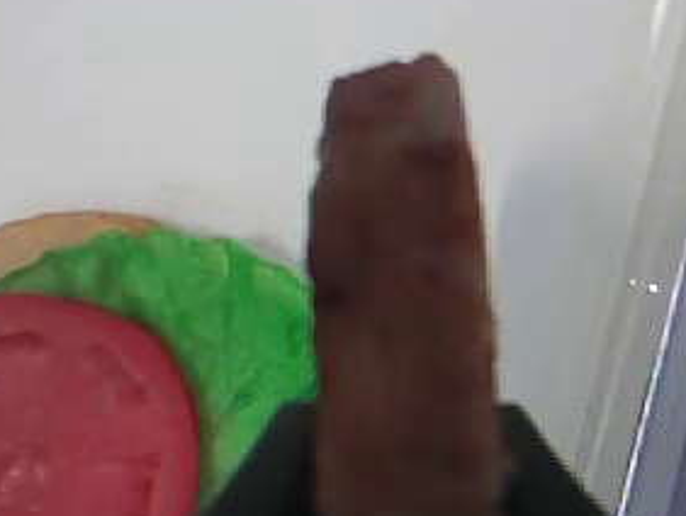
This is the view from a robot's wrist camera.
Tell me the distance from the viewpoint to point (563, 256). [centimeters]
It's roughly 31.0cm from the lens.
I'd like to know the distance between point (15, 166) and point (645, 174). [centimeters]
16.5cm
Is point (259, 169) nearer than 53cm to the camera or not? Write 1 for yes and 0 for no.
1
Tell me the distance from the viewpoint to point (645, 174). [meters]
Looks like 0.308m.
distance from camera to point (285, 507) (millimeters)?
Close to 95mm.
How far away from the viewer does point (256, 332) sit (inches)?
I'd say 11.4in.
